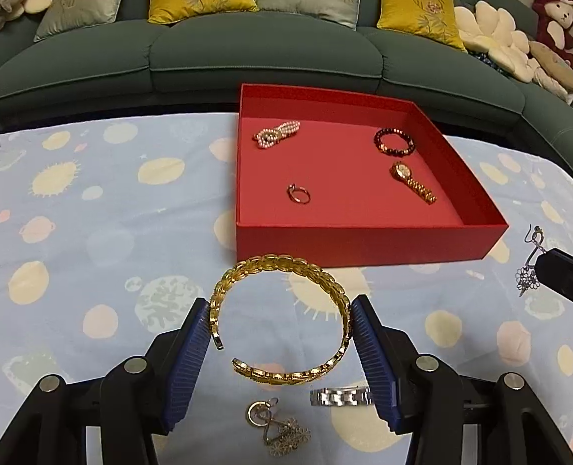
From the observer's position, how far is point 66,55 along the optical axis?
0.676 meters

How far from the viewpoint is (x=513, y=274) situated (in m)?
0.257

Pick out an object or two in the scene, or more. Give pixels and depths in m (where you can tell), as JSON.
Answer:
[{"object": "pearl bracelet", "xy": [276, 135]}, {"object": "dark bead bracelet", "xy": [393, 140]}, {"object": "gold chain bangle", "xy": [281, 271]}, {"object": "gold watch", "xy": [412, 183], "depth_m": 0.325}, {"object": "silver watch band", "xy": [341, 397]}, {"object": "spotted blue tablecloth", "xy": [81, 212], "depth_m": 0.250}]

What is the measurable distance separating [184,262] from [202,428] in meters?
0.125

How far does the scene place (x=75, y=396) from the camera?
0.064m

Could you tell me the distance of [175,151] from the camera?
32.5 centimetres

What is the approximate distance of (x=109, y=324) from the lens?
0.611ft

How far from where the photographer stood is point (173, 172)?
0.980 feet

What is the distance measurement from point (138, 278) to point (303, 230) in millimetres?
129

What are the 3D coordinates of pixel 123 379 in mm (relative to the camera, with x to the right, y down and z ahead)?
(-43, 39, 67)

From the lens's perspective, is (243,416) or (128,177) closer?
(243,416)

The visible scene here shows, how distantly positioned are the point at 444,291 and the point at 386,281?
0.180ft

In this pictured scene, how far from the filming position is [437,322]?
0.217m

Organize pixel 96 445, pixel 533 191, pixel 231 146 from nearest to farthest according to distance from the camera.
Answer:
pixel 96 445 → pixel 231 146 → pixel 533 191

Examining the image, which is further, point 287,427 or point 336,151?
point 336,151

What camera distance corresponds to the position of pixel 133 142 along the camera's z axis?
330 millimetres

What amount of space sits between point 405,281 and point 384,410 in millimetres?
182

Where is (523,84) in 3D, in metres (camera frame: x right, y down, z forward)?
(1.084, -0.669, 0.981)
